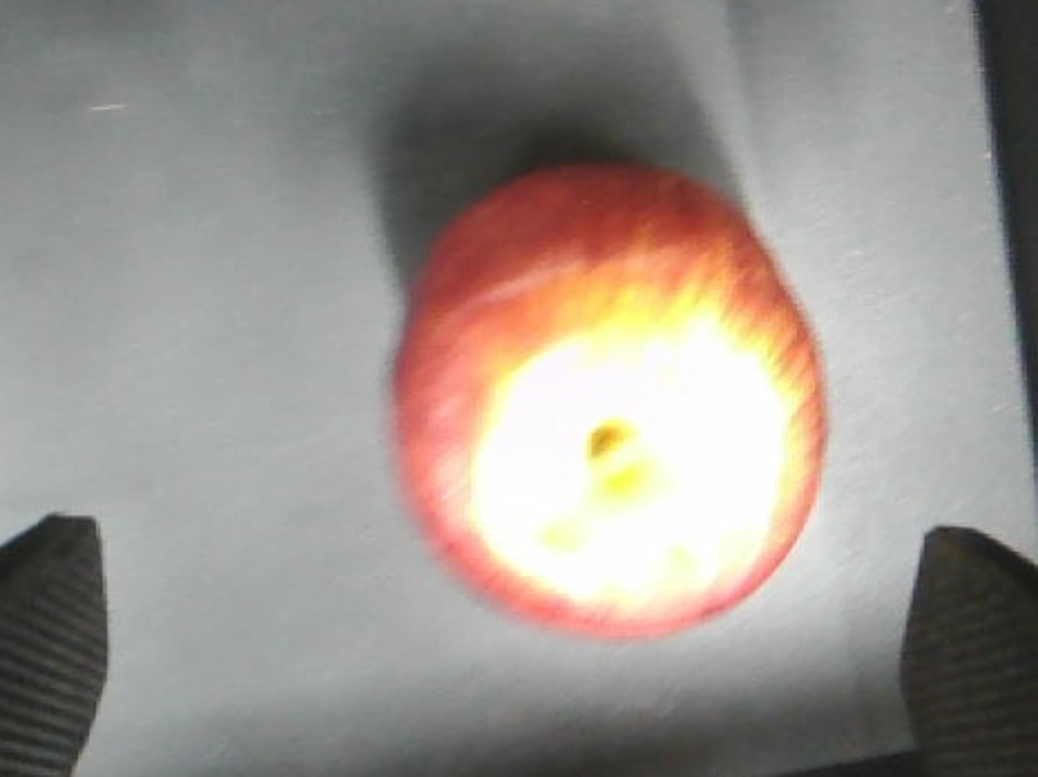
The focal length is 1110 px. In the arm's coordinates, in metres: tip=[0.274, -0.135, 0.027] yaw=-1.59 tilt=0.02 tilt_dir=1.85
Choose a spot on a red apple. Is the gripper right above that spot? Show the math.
Red apple: pixel (610, 396)
Where the gripper would land: (539, 406)
Gap right in the picture ~ 0.011 m
Gap up in the picture ~ 0.002 m
Picture right, in the arm's axes = (cos(yaw), sin(yaw)) = (cos(-1.59), sin(-1.59)) = (-0.019, -1.000)
Picture up, in the arm's axes = (-sin(yaw), cos(yaw)) = (1.000, -0.019)
Move = gap right * picture right + gap up * picture up = 0.011 * (-0.019, -1.000) + 0.002 * (1.000, -0.019) = (0.002, -0.011) m
Goal = tip + move = (0.274, -0.135) + (0.002, -0.011) = (0.276, -0.146) m
Length of the move = sqrt(0.002**2 + (-0.011)**2) = 0.011 m
Lined up (within 0.02 m)? 0.011 < 0.02, so yes
